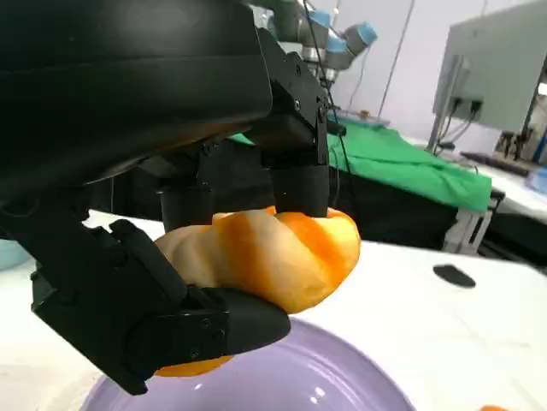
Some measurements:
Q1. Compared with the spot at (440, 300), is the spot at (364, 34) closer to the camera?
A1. Nope.

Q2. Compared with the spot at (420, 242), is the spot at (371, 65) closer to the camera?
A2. Nope.

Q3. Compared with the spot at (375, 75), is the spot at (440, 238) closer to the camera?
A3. Yep.

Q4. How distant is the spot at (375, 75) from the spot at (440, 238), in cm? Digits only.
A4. 136

